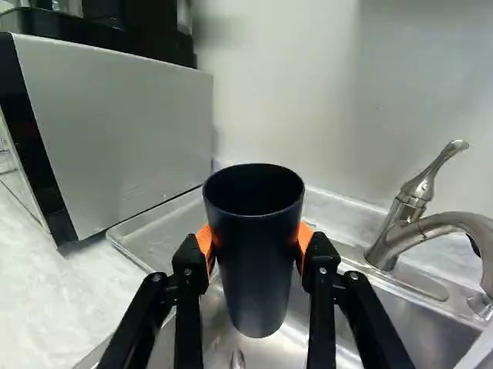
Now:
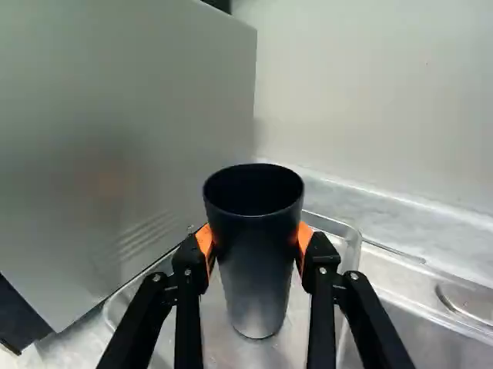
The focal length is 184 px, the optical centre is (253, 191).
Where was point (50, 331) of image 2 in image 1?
[76, 238]
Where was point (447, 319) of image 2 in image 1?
hidden
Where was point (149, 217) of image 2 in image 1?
[138, 184]
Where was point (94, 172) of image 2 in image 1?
[112, 153]
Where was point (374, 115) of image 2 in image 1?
[286, 133]
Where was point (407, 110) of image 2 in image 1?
[302, 131]
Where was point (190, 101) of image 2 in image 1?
[166, 119]
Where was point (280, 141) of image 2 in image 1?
[233, 146]
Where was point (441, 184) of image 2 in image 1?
[324, 177]
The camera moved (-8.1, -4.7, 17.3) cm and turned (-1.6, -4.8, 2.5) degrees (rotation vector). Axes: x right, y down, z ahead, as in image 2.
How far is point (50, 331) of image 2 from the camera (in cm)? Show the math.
Match in image 1: (76, 238)
Lens distortion: too large to triangulate
Estimated depth ≈ 16.2 cm
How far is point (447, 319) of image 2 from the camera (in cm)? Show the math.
Match in image 1: hidden, so can't triangulate
Estimated depth ≈ 22.5 cm
